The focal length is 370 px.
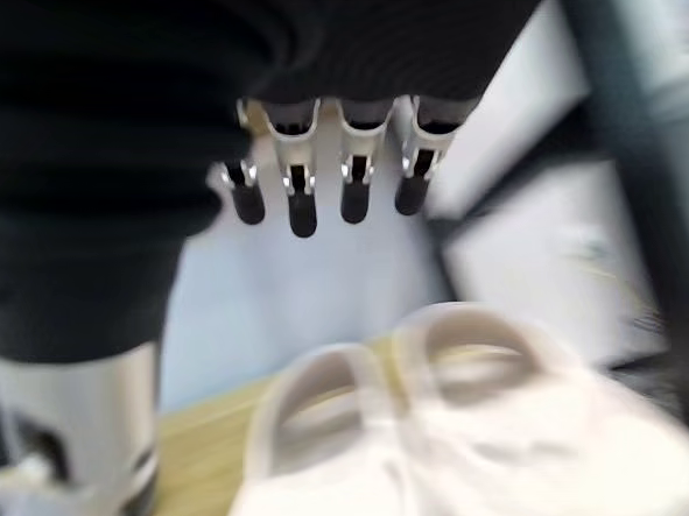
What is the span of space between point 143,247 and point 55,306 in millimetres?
17

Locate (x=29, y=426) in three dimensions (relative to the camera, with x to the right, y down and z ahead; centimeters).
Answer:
(-6.0, 3.2, 6.7)

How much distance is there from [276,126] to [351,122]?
1.07 inches

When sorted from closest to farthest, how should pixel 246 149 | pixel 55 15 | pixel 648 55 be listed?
pixel 55 15, pixel 246 149, pixel 648 55

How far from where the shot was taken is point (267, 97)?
0.071 m

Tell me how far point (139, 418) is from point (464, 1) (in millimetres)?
100

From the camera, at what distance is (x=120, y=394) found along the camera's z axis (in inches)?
2.84

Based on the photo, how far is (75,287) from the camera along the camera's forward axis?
5.6 centimetres

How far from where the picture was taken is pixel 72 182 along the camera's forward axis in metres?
0.050

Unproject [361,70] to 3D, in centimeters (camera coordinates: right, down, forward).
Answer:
(0.3, -3.3, 6.7)

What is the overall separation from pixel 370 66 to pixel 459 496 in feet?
0.574

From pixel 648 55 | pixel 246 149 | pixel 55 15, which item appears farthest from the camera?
pixel 648 55

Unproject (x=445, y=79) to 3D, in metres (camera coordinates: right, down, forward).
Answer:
(0.019, -0.034, 0.073)

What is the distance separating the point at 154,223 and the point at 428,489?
171 mm

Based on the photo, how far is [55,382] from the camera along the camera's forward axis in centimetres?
6.4

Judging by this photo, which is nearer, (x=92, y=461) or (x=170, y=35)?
(x=170, y=35)

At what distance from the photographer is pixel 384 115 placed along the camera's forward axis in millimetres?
132

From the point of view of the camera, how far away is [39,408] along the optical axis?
0.216 feet

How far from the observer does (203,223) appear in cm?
6.3

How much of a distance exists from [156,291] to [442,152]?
0.363ft

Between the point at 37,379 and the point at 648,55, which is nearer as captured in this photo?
the point at 37,379

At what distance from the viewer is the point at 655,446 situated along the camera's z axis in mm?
156

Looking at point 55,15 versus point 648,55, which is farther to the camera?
point 648,55
